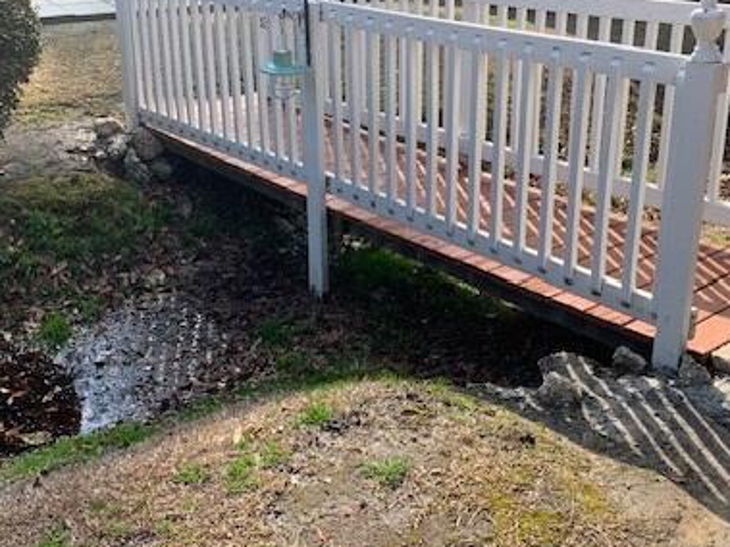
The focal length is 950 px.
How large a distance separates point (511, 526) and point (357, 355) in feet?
6.10

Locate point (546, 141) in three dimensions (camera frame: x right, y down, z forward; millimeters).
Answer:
(686, -500, 3552)

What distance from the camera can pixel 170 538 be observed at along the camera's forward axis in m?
2.49

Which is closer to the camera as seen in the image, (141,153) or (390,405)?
(390,405)

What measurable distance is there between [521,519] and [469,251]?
170 centimetres

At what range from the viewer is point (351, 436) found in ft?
9.66

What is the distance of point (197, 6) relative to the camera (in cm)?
521

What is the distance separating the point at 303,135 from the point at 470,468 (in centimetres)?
238

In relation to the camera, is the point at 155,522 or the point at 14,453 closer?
the point at 155,522

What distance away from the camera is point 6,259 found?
496 centimetres

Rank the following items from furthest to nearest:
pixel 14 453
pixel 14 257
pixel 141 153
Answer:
pixel 141 153, pixel 14 257, pixel 14 453

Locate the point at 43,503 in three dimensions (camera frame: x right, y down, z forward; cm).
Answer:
(-88, 63, 274)

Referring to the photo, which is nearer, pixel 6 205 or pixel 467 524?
pixel 467 524

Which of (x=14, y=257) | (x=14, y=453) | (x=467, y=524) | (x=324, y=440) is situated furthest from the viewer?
(x=14, y=257)

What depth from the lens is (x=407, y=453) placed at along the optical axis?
2.82 m

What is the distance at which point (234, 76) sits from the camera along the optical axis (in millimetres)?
5093

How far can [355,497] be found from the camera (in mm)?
2615

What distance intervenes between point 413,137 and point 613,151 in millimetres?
1116

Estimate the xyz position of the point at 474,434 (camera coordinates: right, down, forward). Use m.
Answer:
(0.33, 0.49, 2.91)

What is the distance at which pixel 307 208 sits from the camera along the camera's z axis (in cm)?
483

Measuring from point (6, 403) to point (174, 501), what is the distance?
70.0 inches

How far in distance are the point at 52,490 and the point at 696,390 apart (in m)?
2.02

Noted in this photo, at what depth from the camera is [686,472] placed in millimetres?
2727
